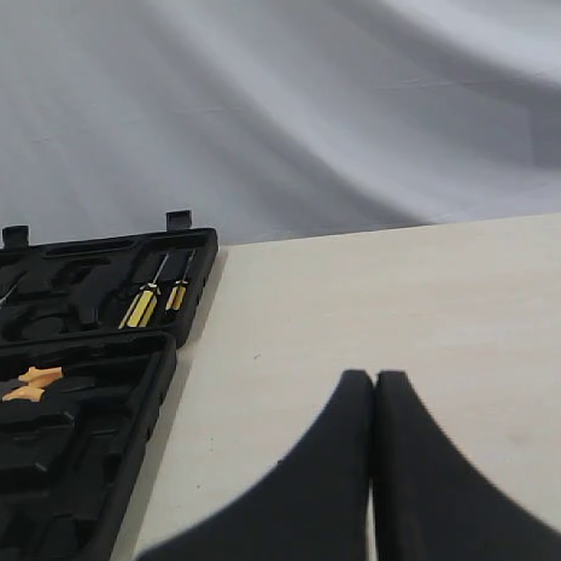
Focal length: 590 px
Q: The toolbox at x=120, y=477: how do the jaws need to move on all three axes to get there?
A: You'd move 14.1 cm left, 16.9 cm down and 19.1 cm forward.
